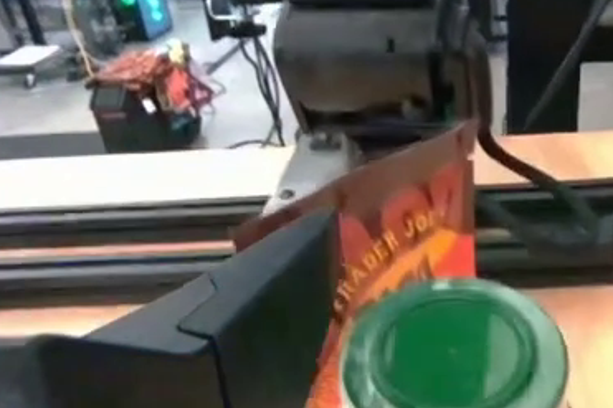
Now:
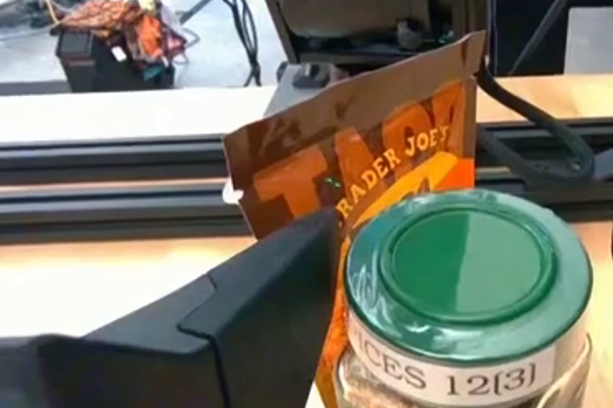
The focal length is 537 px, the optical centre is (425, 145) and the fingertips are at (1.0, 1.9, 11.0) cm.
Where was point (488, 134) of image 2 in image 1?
[491, 198]
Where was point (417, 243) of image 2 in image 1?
[409, 334]
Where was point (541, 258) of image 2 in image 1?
[521, 349]
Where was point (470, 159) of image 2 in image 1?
[469, 234]
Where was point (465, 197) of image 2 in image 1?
[455, 288]
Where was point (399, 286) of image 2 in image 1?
[390, 379]
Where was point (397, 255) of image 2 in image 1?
[391, 347]
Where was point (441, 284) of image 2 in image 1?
[430, 378]
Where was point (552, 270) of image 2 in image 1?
[531, 360]
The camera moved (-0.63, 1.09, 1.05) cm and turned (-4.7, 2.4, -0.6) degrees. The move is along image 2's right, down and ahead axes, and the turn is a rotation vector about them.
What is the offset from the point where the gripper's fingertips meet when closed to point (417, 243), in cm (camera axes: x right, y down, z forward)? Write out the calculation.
Match in image 1: (409, 334)
Lens distortion: small
With the camera's turn undone = (409, 334) rotated by (4.7, -2.4, 0.6) degrees = (385, 286)
Parallax in y = 286 − 243 = 43 px
Pixels from centre = 286 − 145 = 141 px
Depth = (focal length × move down − pixels from centre × move ahead) ÷ parallax = (537 × 1.09 − 141 × 1.05) ÷ 43 = (585.33 − 148.05) ÷ 43 = 437.28 ÷ 43 = 10.2 cm
Right of the camera = (x − centre x) × depth ÷ focal length = (417 − 425) × 10.2 ÷ 537 = -0.2 cm
Down from the camera = (y − centre y) × depth ÷ focal length = (243 − 145) × 10.2 ÷ 537 = 1.9 cm
Offset = (right, down, depth) − fingertips = (-0.2, 1.9, 10.2) − (1.0, 1.9, 11.0) = (-1.2, 0.0, -0.8) cm
Would the fingertips close on that exact spot? yes
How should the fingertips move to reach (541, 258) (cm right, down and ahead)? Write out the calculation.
Match in image 1: (521, 349)
Lens distortion: small
With the camera's turn undone = (521, 349) rotated by (4.7, -2.4, 0.6) degrees = (494, 300)
Parallax in x = 494 − 541 = -47 px
Pixels from centre = 494 − 425 = 69 px
Depth = (focal length × move right − pixels from centre × move ahead) ÷ parallax = (537 × (-0.63) − 69 × 1.05) ÷ (-47) = (-338.31 − 72.45) ÷ (-47) = -410.76 ÷ (-47) = 8.7 cm
Right of the camera = (x − centre x) × depth ÷ focal length = (541 − 425) × 8.7 ÷ 537 = 1.9 cm
Down from the camera = (y − centre y) × depth ÷ focal length = (258 − 145) × 8.7 ÷ 537 = 1.8 cm
Offset = (right, down, depth) − fingertips = (1.9, 1.8, 8.7) − (1.0, 1.9, 11.0) = (0.9, -0.1, -2.3) cm
Would the fingertips close on that exact spot? yes
